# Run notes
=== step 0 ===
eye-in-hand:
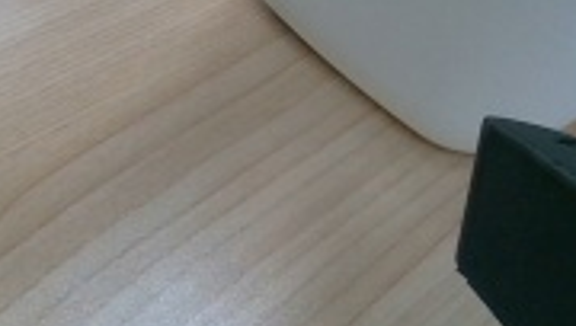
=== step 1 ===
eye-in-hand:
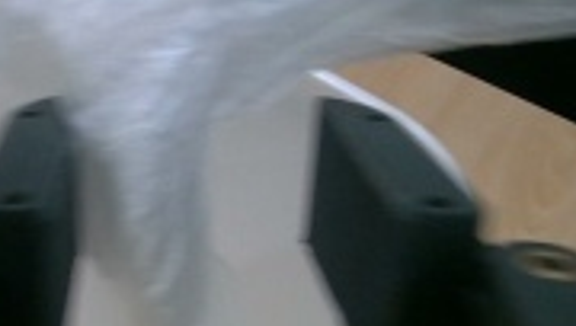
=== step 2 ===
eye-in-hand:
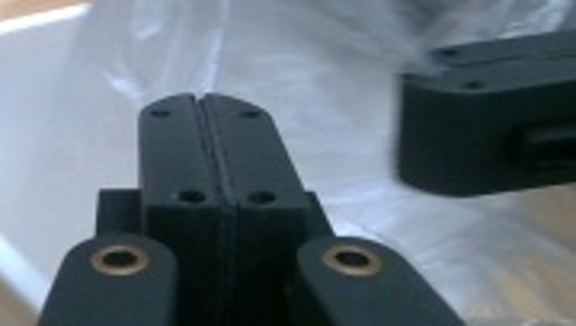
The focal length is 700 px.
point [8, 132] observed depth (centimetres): 18.1
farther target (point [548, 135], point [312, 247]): point [548, 135]
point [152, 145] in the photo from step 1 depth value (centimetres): 9.8
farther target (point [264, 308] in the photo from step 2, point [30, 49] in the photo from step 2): point [30, 49] in the photo from step 2
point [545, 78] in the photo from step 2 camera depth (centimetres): 14.0
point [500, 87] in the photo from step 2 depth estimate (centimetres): 13.8
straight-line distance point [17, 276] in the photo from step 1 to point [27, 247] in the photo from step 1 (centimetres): 0.4
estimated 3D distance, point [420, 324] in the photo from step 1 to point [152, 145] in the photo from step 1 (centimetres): 4.3
